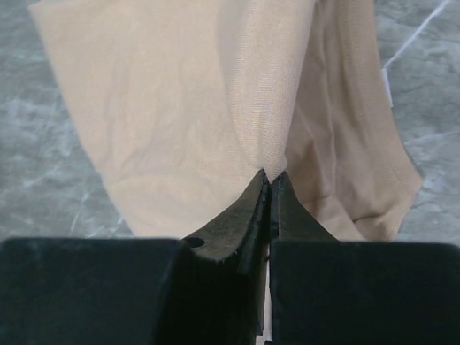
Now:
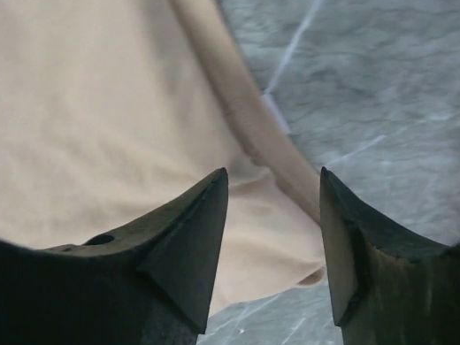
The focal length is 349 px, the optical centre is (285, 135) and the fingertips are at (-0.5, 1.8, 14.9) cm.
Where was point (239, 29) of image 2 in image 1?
[385, 5]
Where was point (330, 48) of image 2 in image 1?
[450, 36]
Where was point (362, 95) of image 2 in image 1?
out of view
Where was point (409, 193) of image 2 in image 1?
out of view
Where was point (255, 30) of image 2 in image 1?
[396, 8]
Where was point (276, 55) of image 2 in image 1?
[406, 32]
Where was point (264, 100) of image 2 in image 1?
[382, 73]
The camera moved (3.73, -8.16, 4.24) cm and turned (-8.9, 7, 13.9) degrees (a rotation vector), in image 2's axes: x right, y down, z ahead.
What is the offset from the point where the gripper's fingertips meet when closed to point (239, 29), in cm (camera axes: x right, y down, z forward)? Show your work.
In image 1: (385, 5)
Lens distortion: small
Corrected for the turn = (385, 5) rotated by (8.9, -7, -13.9) degrees = (304, -74)
Disparity in y = -74 - 29 = -103 px
Pixels from centre = -74 - 135 = -209 px
Depth = (focal length × move down - pixels from centre × move ahead) / disparity = (349 × (-8.16) - (-209) × 4.24) / (-103) = (-2847.84 - (-886.16)) / (-103) = -1961.68 / (-103) = 19.0 cm
Right of the camera = (x - centre x) × depth / focal length = (239 - 285) × 19.0 / 349 = -2.5 cm
Down from the camera = (y - centre y) × depth / focal length = (29 - 135) × 19.0 / 349 = -5.8 cm
From the fingertips = (right, down, depth) - fingertips = (-2.5, -5.8, 19.0) - (-0.5, 1.8, 14.9) = (-2.0, -7.6, 4.1) cm
Between the fingers? no
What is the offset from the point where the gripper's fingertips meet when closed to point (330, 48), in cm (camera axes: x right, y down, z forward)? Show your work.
In image 1: (450, 36)
Lens distortion: small
Corrected for the turn = (450, 36) rotated by (8.9, -7, -13.9) degrees = (374, -53)
Disparity in y = -53 - 48 = -101 px
Pixels from centre = -53 - 135 = -188 px
Depth = (focal length × move down - pixels from centre × move ahead) / disparity = (349 × (-8.16) - (-188) × 4.24) / (-101) = (-2847.84 - (-797.12)) / (-101) = -2050.72 / (-101) = 20.3 cm
Right of the camera = (x - centre x) × depth / focal length = (330 - 285) × 20.3 / 349 = 2.6 cm
Down from the camera = (y - centre y) × depth / focal length = (48 - 135) × 20.3 / 349 = -5.1 cm
From the fingertips = (right, down, depth) - fingertips = (2.6, -5.1, 20.3) - (-0.5, 1.8, 14.9) = (3.1, -6.9, 5.4) cm
Between the fingers? no
